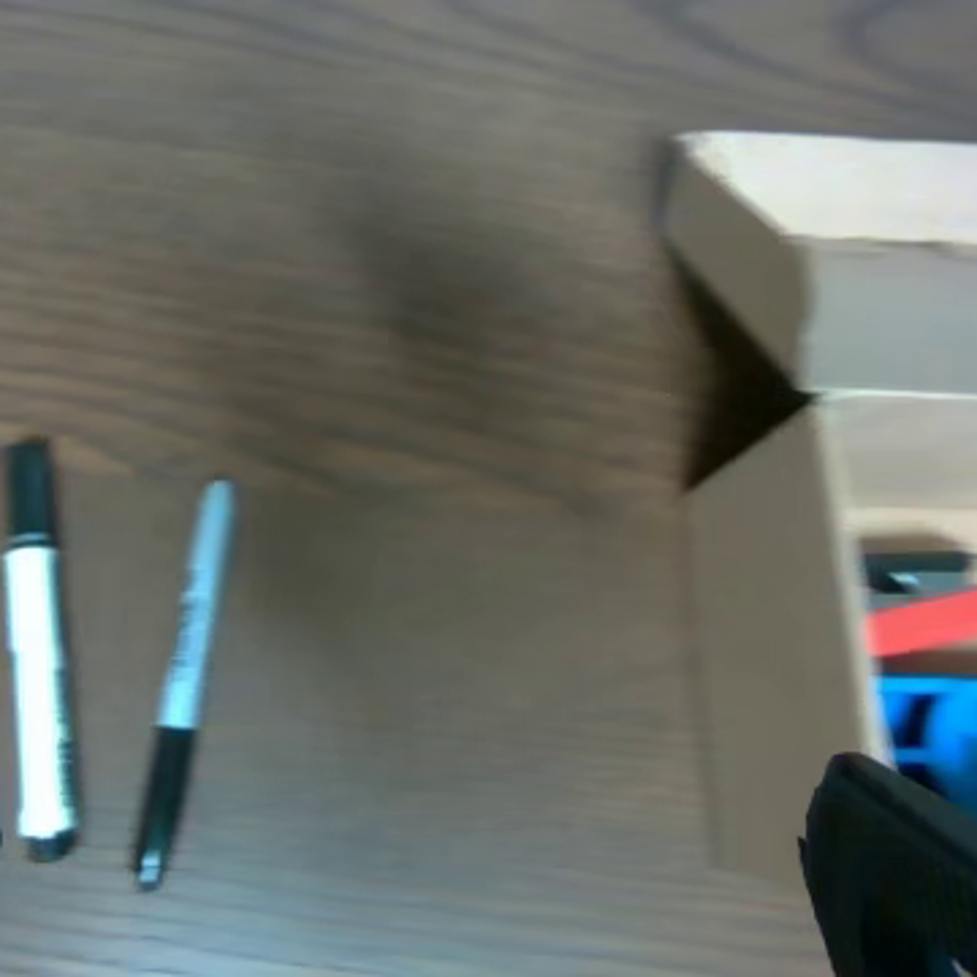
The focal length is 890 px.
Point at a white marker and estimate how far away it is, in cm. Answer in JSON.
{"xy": [28, 557], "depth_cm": 29.9}
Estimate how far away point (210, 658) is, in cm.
30.8
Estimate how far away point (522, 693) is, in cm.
31.5
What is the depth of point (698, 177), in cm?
31.5
